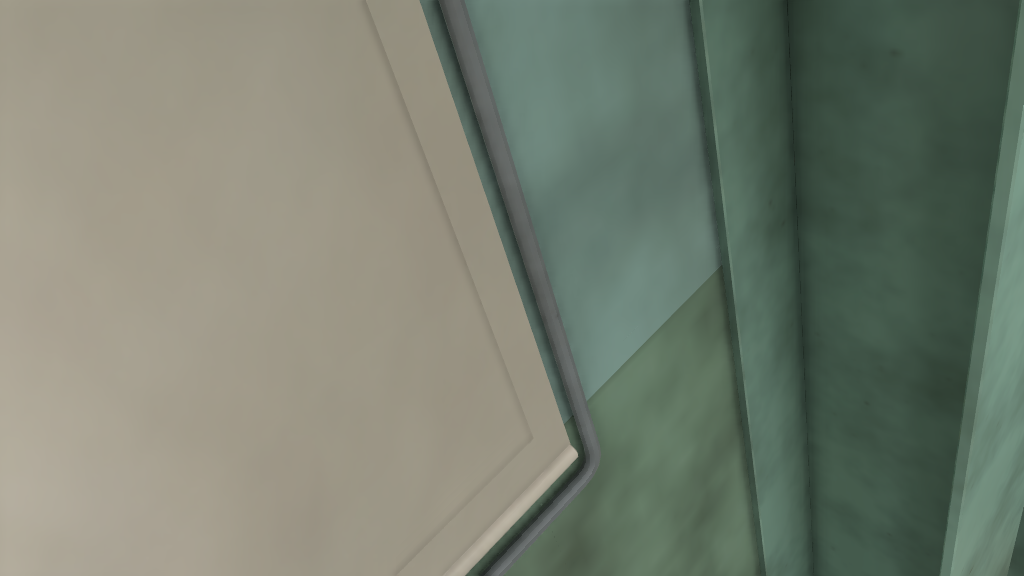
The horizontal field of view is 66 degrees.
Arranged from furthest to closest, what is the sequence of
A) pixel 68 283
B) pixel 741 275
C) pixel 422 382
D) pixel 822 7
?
pixel 741 275 → pixel 822 7 → pixel 422 382 → pixel 68 283

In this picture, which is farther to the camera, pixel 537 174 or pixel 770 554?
pixel 770 554

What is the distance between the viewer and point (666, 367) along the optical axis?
3.104ft

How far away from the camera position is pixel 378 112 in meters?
0.486

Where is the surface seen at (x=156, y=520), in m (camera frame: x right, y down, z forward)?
(-0.211, 0.138, 0.468)

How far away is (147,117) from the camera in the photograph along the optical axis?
0.394m

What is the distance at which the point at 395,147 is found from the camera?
1.651 feet

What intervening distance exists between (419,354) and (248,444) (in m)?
0.135

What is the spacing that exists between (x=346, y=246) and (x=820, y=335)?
83.3cm

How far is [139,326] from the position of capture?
425mm

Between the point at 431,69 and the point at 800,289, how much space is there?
2.501 ft

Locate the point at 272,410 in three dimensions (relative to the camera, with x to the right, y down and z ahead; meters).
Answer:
(-0.152, 0.078, 0.501)

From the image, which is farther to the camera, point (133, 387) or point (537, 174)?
point (537, 174)

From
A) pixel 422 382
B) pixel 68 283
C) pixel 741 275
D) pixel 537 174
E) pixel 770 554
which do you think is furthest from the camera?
pixel 770 554

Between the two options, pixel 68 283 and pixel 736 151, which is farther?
pixel 736 151

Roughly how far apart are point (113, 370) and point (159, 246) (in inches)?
2.81

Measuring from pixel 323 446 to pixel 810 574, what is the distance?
4.323 ft

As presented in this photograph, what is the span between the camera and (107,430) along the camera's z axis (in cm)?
43.1

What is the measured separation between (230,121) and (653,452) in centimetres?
71.8

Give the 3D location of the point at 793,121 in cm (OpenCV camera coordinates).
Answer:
(33.3, -19.7, 93.2)

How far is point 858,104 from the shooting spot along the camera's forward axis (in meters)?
0.858

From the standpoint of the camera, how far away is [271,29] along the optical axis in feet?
1.391

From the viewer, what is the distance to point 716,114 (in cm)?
82.1
